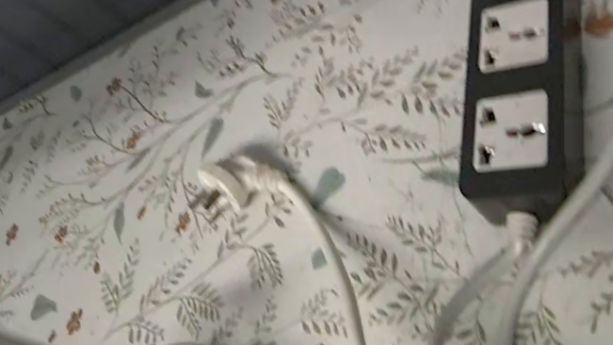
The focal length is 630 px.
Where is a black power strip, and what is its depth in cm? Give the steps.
Pixel: (522, 94)
Endpoints: (468, 58), (579, 65)
Apparent span = sqrt((579 - 468)^2 + (65 - 58)^2) = 111 px
True span: about 5.2 cm
Distance from the camera = focal length * true span / apparent span = 630 * 5.2 / 111 = 29.5 cm
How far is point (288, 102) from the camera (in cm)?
42.7
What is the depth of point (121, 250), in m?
0.45
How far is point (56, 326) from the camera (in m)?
0.46
